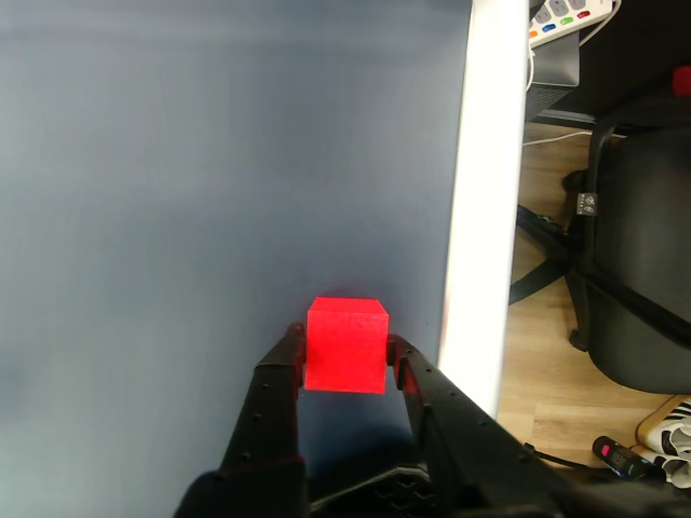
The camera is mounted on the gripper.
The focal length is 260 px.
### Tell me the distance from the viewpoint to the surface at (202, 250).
Approx. 0.185 meters.

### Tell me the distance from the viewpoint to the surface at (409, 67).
Approx. 0.181 meters.

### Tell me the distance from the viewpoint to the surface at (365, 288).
Approx. 0.184 meters.

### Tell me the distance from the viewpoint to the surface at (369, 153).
Approx. 0.183 meters.

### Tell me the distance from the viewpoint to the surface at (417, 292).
Approx. 0.185 meters.

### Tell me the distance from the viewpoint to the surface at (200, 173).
Approx. 0.184 meters.

